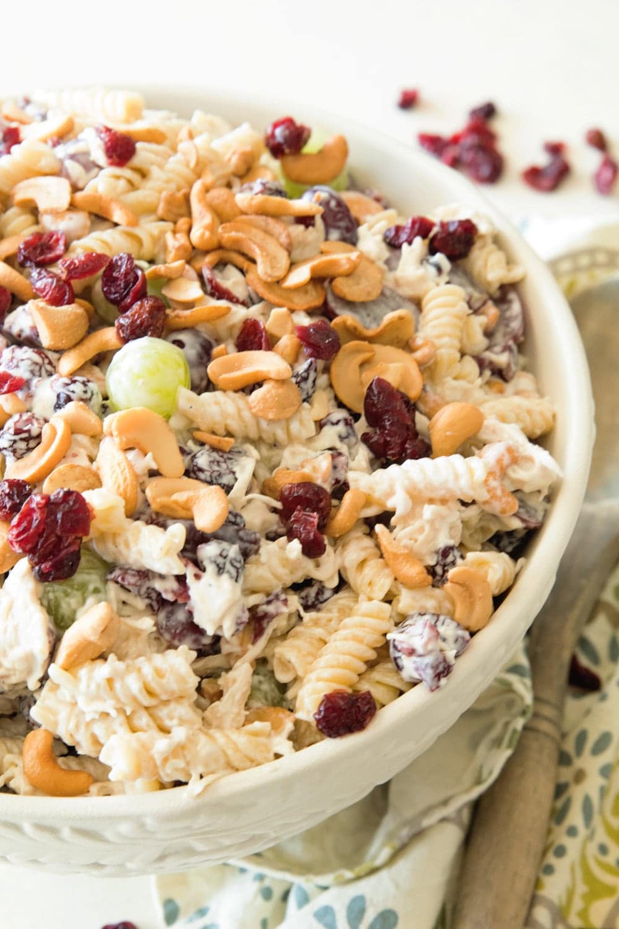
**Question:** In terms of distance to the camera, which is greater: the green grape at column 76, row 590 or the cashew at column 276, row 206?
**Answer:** The cashew

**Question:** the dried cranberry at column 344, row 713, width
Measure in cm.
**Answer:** 0.9 centimeters

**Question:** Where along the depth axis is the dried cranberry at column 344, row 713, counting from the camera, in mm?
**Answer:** 312 millimeters

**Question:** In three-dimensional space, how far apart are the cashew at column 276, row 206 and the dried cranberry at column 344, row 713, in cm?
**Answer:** 13.6 centimeters

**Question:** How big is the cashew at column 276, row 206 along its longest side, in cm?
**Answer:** 2.2 centimeters

